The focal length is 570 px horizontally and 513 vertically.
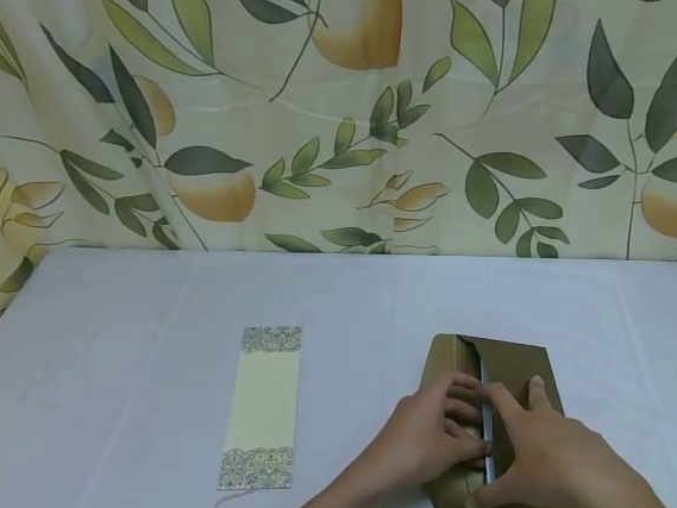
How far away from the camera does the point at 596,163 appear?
2.057ft

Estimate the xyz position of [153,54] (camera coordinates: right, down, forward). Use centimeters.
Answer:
(-18.4, -22.1, 57.9)

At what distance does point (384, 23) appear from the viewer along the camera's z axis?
54.1 centimetres

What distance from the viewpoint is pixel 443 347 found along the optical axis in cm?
59.3

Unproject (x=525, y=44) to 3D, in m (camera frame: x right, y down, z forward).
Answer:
(0.179, -0.223, 0.538)

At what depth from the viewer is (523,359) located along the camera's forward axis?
1.952 feet

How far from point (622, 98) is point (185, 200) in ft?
1.687

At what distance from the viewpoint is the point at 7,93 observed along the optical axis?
640 millimetres

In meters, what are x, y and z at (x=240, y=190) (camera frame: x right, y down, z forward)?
(-0.120, -0.087, 0.708)

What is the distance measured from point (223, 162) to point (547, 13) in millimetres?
383

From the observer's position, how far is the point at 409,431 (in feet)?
1.565

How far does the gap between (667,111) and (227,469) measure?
601mm

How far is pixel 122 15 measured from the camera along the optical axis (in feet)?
1.803

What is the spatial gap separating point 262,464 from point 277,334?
17.3 centimetres

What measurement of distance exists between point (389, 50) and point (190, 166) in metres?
0.278

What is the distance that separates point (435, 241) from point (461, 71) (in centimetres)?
26.1

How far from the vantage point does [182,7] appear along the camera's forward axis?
53.7 cm

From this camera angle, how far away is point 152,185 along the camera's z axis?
2.340ft
